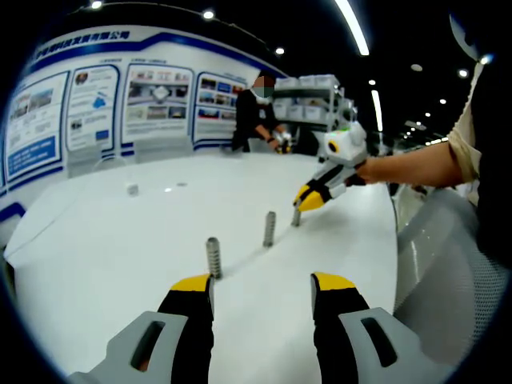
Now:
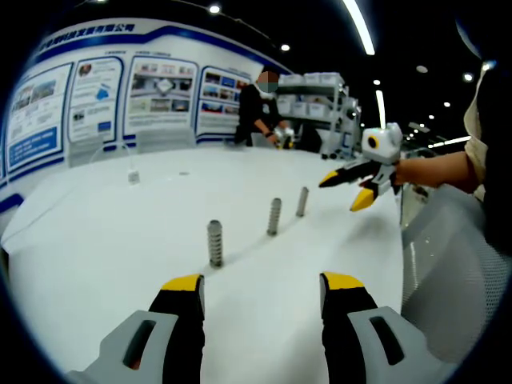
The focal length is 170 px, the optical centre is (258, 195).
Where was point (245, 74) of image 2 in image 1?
[240, 79]
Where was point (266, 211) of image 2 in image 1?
[263, 223]
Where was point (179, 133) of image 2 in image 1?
[176, 140]
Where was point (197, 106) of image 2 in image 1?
[193, 113]
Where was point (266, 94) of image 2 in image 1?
[262, 98]
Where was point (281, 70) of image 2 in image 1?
[277, 73]
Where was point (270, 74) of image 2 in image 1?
[266, 78]
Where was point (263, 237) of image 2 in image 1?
[260, 248]
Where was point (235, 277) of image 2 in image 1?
[233, 288]
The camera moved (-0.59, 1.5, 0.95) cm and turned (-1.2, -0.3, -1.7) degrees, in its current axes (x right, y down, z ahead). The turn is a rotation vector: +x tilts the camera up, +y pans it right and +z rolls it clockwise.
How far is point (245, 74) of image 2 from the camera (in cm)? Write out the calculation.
Match in image 1: (240, 79)
Lens distortion: too large to triangulate
Estimated depth ≈ 230.3 cm
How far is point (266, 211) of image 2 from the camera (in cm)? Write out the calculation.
Match in image 1: (263, 223)
Lens distortion: small
Corrected for the turn = (263, 223) rotated by (1.2, 0.3, 1.7) degrees = (263, 220)
Shift in y = 220 - 211 = 9 px, too small to triangulate
Estimated depth ≈ 32.5 cm
